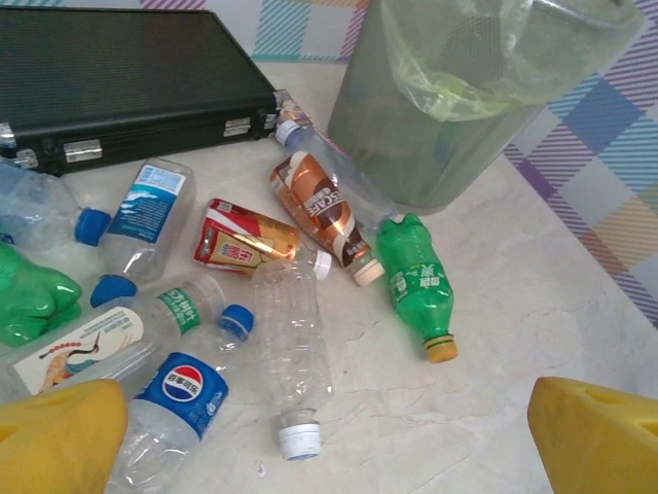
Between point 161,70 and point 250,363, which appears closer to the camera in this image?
point 250,363

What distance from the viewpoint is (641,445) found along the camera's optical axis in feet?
0.20

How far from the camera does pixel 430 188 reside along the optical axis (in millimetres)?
500

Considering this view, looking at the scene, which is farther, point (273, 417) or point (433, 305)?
point (433, 305)

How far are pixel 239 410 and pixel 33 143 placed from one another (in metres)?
0.30

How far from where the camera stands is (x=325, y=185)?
0.44 m

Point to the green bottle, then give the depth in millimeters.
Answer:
[421,293], 404 millimeters

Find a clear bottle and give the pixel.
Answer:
[293, 351]

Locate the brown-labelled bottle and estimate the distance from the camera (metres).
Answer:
[324,211], 0.430 metres

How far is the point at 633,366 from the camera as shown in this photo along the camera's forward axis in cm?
51.6

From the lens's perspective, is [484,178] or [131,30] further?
[484,178]

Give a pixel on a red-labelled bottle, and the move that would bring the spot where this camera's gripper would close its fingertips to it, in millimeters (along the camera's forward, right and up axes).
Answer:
(242, 240), offset (274, -74, 42)

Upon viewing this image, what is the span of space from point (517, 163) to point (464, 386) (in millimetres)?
538

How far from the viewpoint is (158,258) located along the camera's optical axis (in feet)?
1.14

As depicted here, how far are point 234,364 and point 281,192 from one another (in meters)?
0.21

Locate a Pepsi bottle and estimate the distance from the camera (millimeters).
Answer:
[180,395], 273 millimeters

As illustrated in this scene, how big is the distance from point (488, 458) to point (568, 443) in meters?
0.36

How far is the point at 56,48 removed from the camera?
419 mm

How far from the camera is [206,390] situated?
0.28 meters

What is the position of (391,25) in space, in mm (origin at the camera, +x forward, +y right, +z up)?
(382, 65, 213)

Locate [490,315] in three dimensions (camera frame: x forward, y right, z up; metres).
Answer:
(0.488, 0.204, -0.081)

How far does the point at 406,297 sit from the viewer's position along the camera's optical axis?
0.41 metres
